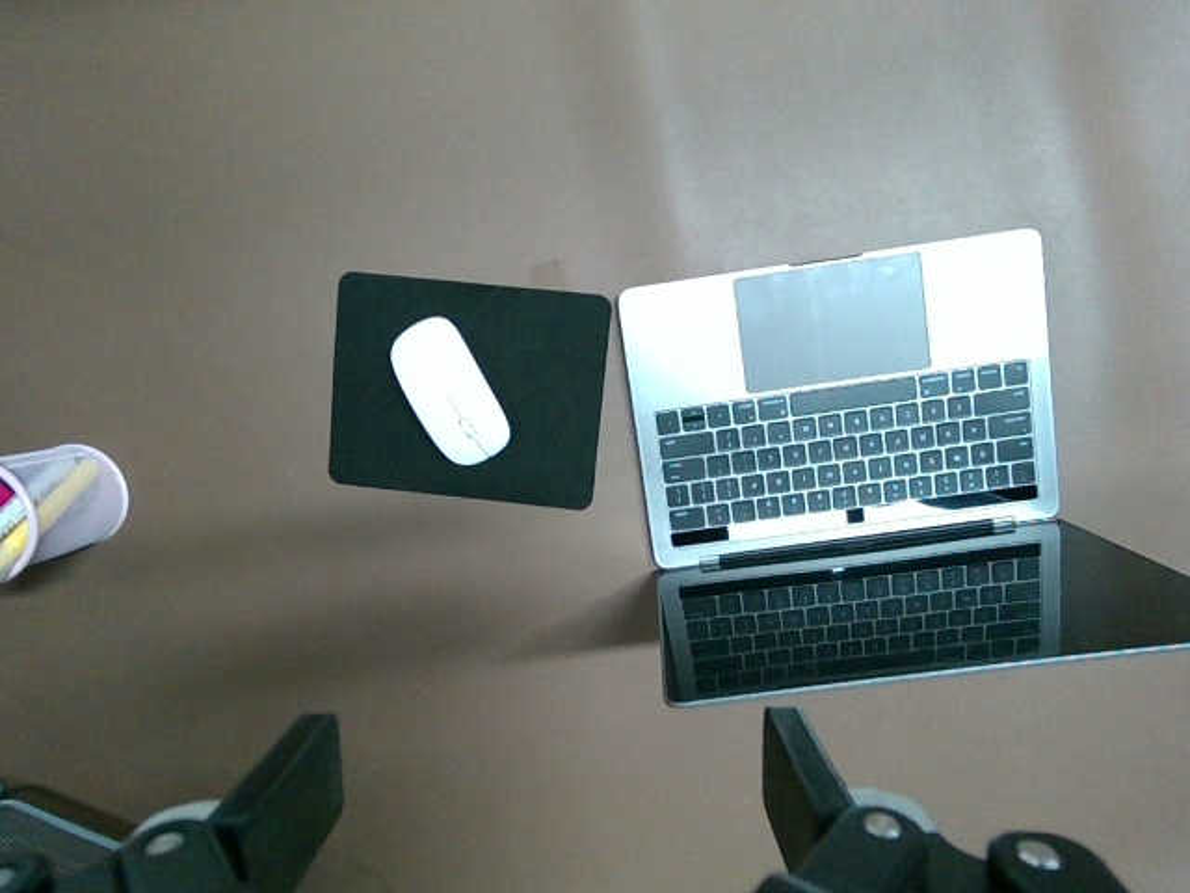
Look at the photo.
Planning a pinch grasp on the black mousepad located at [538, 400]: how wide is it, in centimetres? Something like 20.5 cm.
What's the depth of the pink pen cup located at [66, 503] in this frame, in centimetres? Maybe 51.9 cm.
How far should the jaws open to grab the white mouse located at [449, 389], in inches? I'd estimate 2.3 in.
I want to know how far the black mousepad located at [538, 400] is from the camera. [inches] I'd estimate 21.3 in.
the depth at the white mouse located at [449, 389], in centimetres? 52.0 cm.
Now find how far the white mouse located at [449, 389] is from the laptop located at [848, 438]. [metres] They're about 0.294 m apart.
